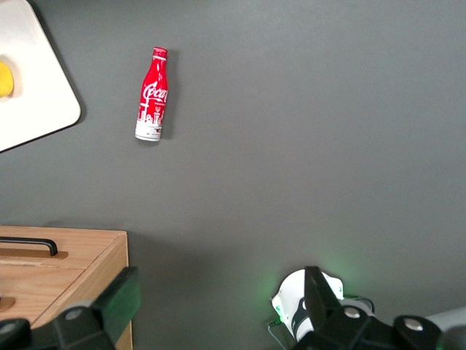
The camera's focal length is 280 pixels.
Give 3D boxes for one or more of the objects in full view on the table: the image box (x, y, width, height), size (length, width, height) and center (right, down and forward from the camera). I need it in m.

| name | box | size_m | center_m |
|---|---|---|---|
| red Coca-Cola bottle | [135, 47, 33, 94] | [0.183, 0.050, 0.041] | [-0.162, -0.164, 0.581] |

